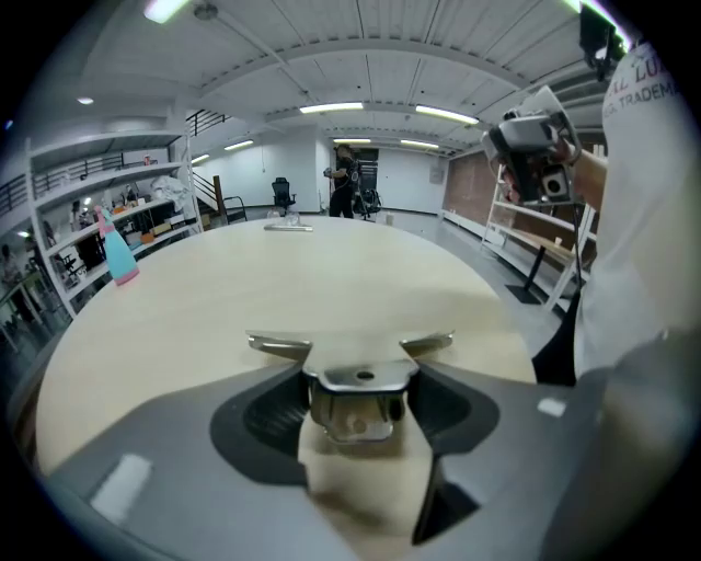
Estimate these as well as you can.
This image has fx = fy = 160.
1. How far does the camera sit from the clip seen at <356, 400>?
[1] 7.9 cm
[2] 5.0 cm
1
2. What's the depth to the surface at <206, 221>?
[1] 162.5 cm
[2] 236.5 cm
2
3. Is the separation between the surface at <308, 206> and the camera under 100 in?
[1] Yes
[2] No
2
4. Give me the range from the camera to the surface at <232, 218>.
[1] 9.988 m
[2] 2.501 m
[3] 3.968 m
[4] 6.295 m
2
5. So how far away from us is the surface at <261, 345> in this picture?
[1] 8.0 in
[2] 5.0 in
2
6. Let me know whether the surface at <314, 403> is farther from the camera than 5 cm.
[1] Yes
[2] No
1
